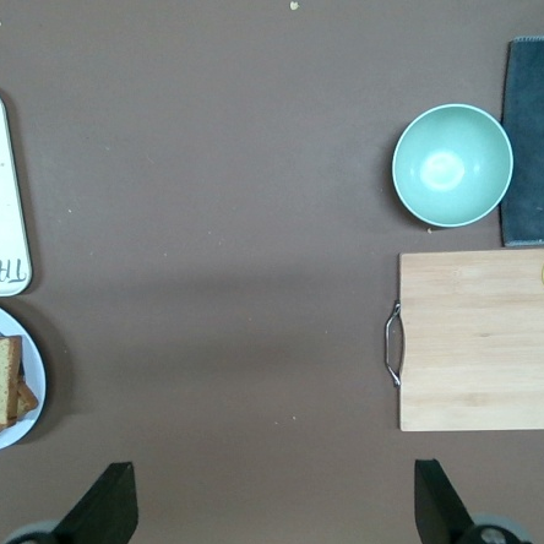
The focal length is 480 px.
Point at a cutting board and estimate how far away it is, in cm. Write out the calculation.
Position in the image: (496, 348)
Endpoints: (531, 249), (534, 428)
Apparent size = √((534 - 531)² + (428 - 249)²) = 179 px
True size ≈ 23.6 cm
Depth = focal length · true size / apparent size = 480 · 23.6 / 179 = 63.3 cm
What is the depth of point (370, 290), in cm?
60.8
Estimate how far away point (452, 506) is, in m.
0.118
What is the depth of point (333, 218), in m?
0.594
